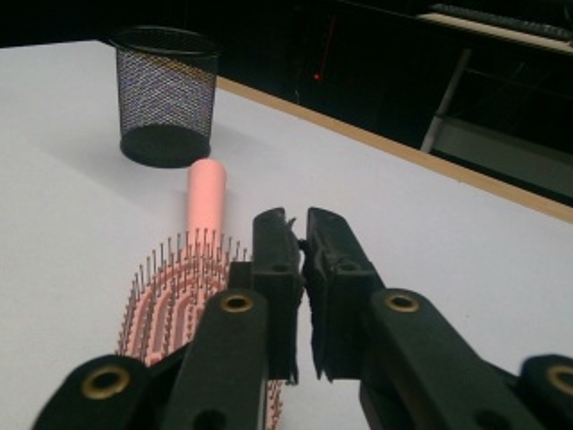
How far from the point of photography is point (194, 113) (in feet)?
1.050

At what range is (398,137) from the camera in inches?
67.47

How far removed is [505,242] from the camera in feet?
1.089

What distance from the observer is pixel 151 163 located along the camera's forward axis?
328 mm

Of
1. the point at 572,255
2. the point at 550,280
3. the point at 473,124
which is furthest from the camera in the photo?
the point at 473,124

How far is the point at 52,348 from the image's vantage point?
0.581 ft

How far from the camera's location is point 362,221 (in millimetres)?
318

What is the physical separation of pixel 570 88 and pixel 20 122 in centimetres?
170.7

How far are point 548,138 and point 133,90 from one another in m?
1.660

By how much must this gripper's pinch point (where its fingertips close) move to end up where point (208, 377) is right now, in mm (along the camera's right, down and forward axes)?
(-13, 13, -61)

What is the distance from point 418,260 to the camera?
0.288m

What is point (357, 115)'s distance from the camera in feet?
5.898

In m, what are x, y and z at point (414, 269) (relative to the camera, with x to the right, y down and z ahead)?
(0.090, 0.039, 0.279)

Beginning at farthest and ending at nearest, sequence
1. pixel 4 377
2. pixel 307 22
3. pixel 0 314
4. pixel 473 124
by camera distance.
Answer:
1. pixel 307 22
2. pixel 473 124
3. pixel 0 314
4. pixel 4 377

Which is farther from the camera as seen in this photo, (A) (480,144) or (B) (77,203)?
(A) (480,144)

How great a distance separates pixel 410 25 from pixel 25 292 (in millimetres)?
1080

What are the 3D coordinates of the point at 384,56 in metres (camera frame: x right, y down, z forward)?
(0.398, -0.650, 1.617)

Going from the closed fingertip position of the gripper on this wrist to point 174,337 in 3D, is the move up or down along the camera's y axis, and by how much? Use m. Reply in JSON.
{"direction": "down", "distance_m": 0.048}

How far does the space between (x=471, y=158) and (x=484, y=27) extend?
0.558 m

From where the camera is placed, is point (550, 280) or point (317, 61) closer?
point (550, 280)

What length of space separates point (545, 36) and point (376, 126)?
662 millimetres

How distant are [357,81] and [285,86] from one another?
32.6cm

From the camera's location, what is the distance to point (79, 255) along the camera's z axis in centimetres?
22.9

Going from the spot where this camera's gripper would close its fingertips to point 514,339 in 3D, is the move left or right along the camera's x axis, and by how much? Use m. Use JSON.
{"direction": "right", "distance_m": 0.135}

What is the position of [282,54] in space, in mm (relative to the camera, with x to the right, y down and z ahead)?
(-19, -642, 1558)

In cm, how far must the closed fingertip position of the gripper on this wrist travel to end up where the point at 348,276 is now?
3.8

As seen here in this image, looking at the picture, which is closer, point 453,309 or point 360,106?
point 453,309
